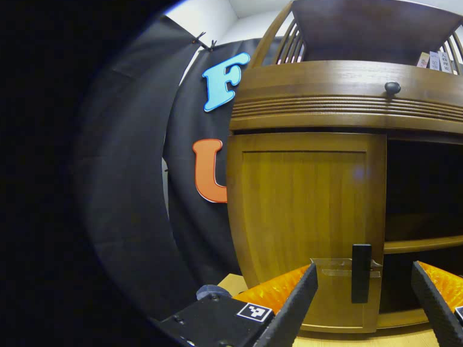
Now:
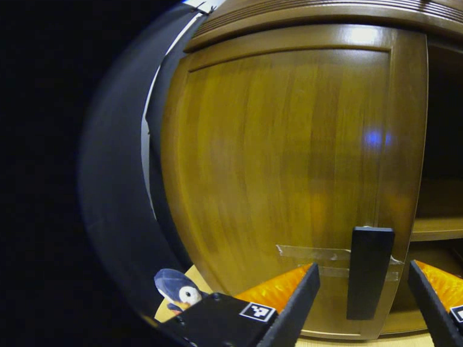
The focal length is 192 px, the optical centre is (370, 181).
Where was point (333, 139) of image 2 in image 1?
[340, 203]
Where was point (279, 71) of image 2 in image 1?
[308, 167]
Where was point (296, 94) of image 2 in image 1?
[319, 180]
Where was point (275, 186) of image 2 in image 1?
[311, 227]
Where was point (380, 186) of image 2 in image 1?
[365, 224]
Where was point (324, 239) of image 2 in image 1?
[337, 252]
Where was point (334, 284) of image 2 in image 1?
[343, 283]
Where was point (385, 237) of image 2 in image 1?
[368, 249]
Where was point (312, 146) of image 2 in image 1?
[330, 206]
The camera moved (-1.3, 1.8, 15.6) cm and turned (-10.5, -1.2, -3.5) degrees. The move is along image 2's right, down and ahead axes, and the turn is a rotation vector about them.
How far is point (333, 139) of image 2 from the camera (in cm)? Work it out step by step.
Same point in image 1: (340, 203)
Lens distortion: too large to triangulate
Estimated depth ≈ 14.3 cm
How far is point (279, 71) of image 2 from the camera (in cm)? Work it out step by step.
Same point in image 1: (308, 167)
Lens distortion: too large to triangulate
Estimated depth ≈ 11.8 cm
